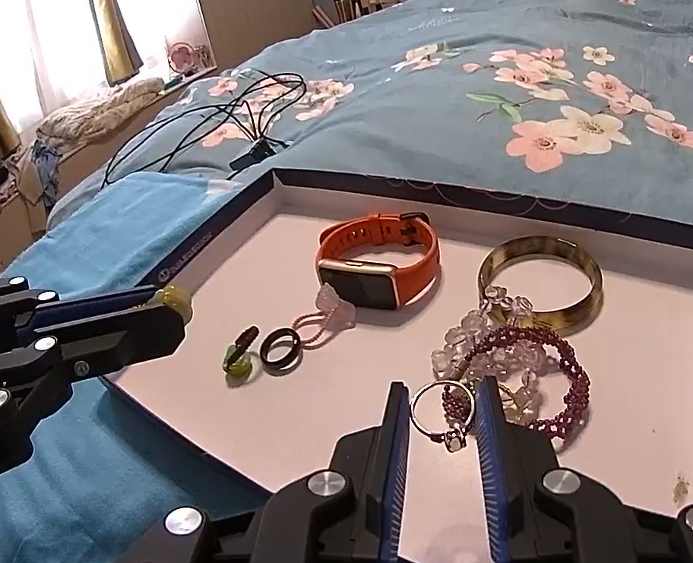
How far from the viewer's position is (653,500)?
0.414 ft

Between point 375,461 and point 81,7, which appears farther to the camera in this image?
point 81,7

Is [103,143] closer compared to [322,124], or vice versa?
[322,124]

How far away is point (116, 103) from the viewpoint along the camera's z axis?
1.94 metres

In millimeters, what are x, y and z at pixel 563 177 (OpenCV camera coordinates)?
(201, -100, 398)

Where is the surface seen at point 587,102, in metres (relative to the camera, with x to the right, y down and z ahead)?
(0.293, -0.228, 0.497)

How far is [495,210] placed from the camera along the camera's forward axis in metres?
0.24

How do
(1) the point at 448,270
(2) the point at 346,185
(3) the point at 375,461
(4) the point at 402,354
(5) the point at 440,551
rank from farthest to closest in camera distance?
1. (2) the point at 346,185
2. (1) the point at 448,270
3. (4) the point at 402,354
4. (5) the point at 440,551
5. (3) the point at 375,461

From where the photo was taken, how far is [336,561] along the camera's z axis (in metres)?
0.07

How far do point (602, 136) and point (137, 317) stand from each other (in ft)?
1.56

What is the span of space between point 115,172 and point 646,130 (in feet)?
3.09

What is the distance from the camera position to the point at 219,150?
76.1cm

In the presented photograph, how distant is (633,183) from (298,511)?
0.43 m

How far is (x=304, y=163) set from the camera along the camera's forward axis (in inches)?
21.21

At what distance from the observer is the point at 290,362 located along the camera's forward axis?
22.2 cm

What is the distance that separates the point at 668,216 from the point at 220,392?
1.217ft

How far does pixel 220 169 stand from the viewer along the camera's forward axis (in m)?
0.71

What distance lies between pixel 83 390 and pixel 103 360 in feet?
0.50

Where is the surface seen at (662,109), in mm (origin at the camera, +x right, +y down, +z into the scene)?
(451, -259, 534)

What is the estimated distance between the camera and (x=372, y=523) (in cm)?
7.5

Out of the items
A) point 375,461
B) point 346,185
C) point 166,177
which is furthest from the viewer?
point 166,177

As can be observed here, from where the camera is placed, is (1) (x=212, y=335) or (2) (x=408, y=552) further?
(1) (x=212, y=335)

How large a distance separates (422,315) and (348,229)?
0.07 meters
